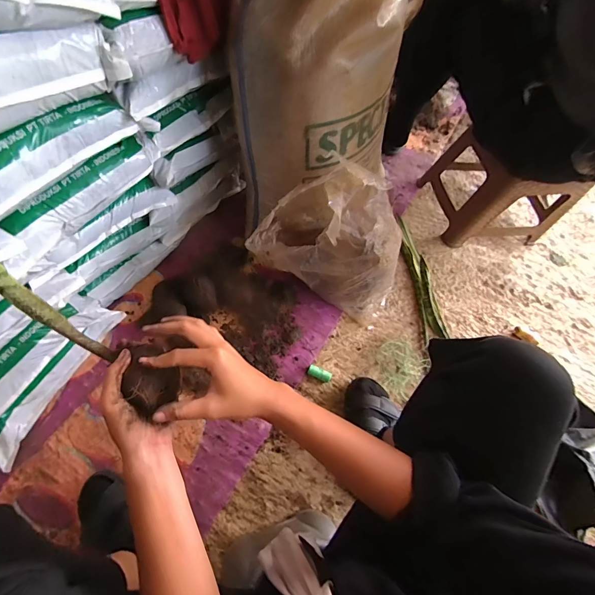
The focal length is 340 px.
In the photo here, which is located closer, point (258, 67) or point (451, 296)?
point (258, 67)

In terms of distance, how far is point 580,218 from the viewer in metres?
1.14

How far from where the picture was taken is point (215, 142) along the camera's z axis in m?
0.78

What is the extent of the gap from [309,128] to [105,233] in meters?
0.44

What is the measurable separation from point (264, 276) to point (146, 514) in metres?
0.61

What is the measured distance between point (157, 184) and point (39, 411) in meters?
0.52

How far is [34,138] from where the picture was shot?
0.42 metres

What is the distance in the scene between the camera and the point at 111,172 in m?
0.55

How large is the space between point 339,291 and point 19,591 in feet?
2.19

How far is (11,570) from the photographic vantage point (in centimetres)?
27.7

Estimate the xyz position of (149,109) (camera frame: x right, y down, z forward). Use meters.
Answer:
(-0.256, -0.326, 0.548)

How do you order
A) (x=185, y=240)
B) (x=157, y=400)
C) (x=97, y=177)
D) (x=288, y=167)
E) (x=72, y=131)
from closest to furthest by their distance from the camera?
(x=157, y=400)
(x=72, y=131)
(x=97, y=177)
(x=288, y=167)
(x=185, y=240)

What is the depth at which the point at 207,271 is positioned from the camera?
75.1 centimetres

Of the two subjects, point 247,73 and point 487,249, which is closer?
point 247,73

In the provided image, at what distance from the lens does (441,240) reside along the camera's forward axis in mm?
999

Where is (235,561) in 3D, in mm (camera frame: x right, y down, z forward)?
(-108, 440, 587)

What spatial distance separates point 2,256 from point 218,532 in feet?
1.95

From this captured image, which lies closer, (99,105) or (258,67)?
(99,105)

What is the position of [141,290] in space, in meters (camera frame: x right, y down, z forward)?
(-0.386, -0.021, 0.802)

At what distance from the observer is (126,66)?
45.6cm

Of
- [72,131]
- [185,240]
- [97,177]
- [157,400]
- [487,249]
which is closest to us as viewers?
[157,400]

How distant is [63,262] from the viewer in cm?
56.9

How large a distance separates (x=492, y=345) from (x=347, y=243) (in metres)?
0.35
